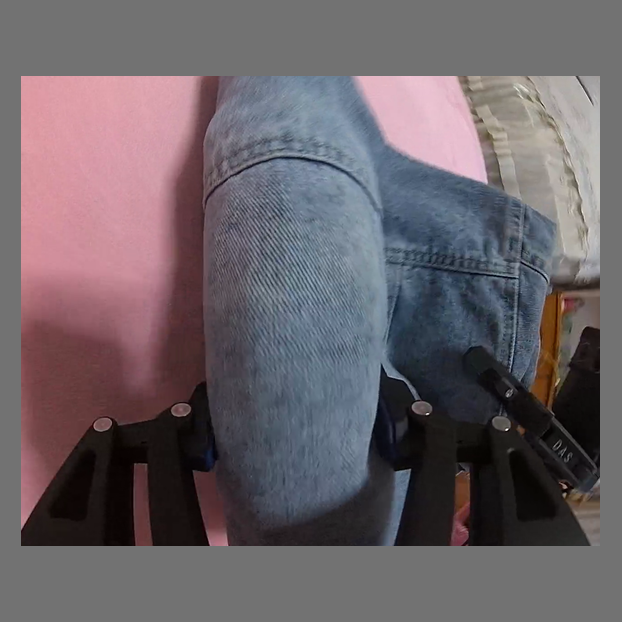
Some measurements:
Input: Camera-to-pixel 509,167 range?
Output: It's about 35.8 inches away.
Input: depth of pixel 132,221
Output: I'd say 4.3 inches.
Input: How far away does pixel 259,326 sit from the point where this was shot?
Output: It's roughly 3.1 inches from the lens.
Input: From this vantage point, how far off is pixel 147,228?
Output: It's about 4.5 inches away.
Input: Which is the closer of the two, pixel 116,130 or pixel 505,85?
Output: Should be pixel 116,130.
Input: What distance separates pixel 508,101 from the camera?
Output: 32.2 inches, roughly.
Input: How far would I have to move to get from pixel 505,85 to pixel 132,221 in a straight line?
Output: About 66.2 inches, straight-line.
